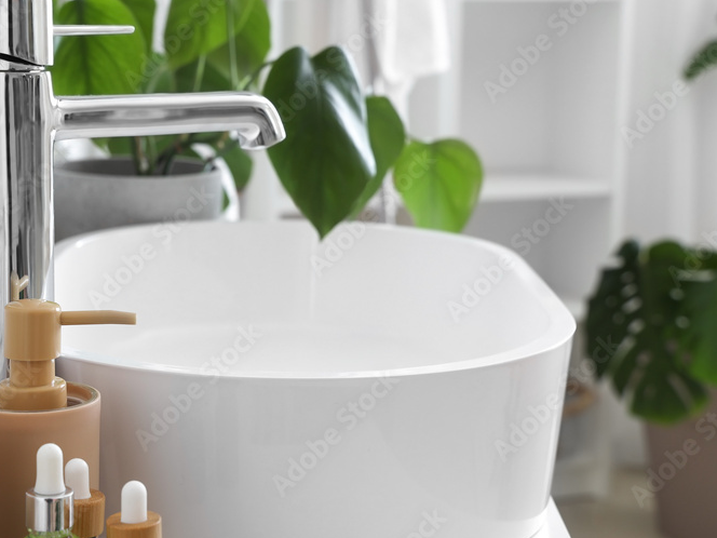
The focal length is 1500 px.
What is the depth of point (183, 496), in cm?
89.9
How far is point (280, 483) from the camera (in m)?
0.881
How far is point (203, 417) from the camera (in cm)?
88.3
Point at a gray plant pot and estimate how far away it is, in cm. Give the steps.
Pixel: (132, 194)
Endpoints: (56, 199), (222, 190)
Size in pixels = √((222 - 56)² + (199 - 190)²) = 166 px
Actual size ≈ 15.0 cm
Distance = focal length × actual size / size in pixels = 1500 × 15.0 / 166 = 135.5 cm
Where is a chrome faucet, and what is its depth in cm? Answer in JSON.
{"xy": [34, 137], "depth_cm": 93.3}
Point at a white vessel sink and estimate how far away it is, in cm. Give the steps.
Pixel: (320, 395)
Endpoints: (65, 348), (557, 434)
Size in pixels = √((557 - 65)² + (434 - 348)²) = 499 px
Actual size ≈ 30.4 cm
Distance = focal length × actual size / size in pixels = 1500 × 30.4 / 499 = 91.4 cm
